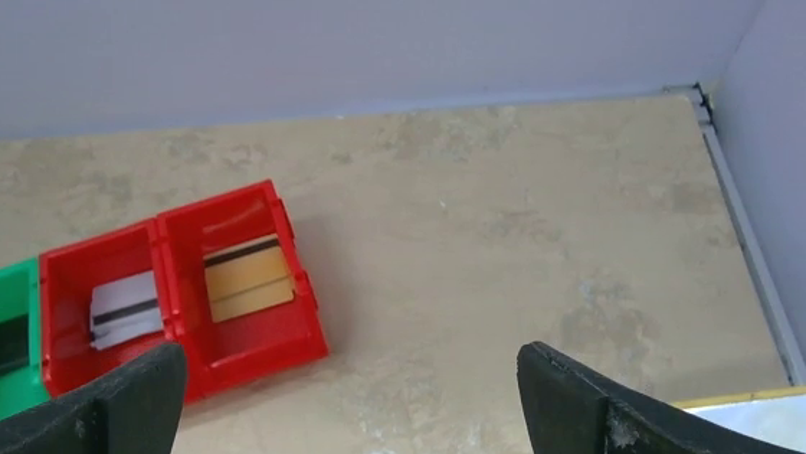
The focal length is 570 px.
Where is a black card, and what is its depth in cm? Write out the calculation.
Pixel: (6, 348)
Edges: (3, 320), (3, 375)
Apparent size = 375 − 320 = 55 px
Real size ≈ 5.8 cm
Depth = focal length × real size ÷ apparent size = 570 × 5.8 ÷ 55 = 60.1 cm
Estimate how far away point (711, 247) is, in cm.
55.0
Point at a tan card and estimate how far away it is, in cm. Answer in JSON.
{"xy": [248, 277], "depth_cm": 58.8}
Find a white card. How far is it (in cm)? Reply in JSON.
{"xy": [125, 309], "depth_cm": 57.7}
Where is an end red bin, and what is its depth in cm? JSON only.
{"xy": [259, 359], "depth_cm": 50.8}
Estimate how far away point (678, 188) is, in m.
0.587
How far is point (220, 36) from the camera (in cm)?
61.6
